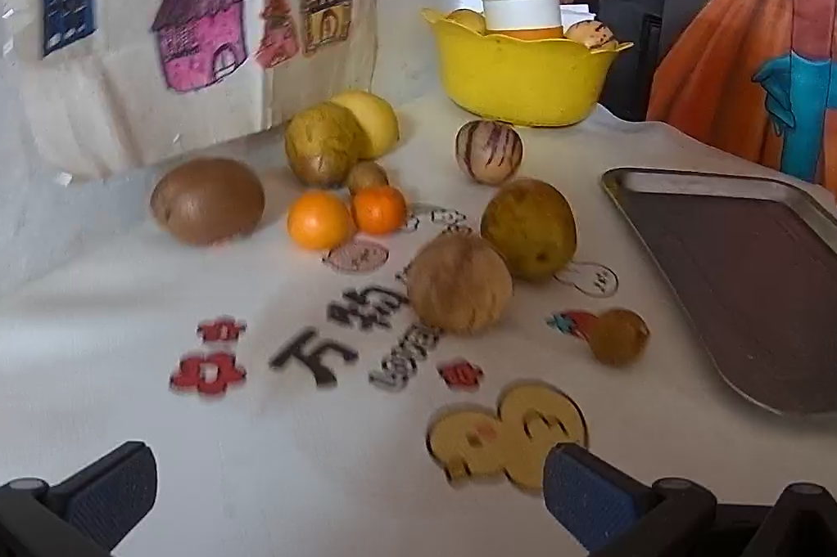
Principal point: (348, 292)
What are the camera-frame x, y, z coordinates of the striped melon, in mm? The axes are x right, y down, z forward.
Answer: [98, -106, 414]
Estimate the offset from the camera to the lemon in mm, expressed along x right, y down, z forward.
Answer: [18, -134, 446]
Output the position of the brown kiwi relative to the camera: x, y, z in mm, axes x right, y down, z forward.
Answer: [-76, -52, 313]
